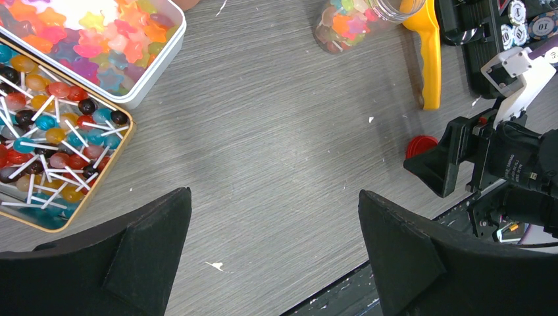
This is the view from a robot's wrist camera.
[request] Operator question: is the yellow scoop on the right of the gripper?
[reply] Yep.
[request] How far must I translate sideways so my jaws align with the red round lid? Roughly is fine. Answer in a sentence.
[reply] I'd say 226 millimeters right.
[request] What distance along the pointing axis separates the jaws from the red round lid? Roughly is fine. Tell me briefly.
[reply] Around 217 millimeters forward.
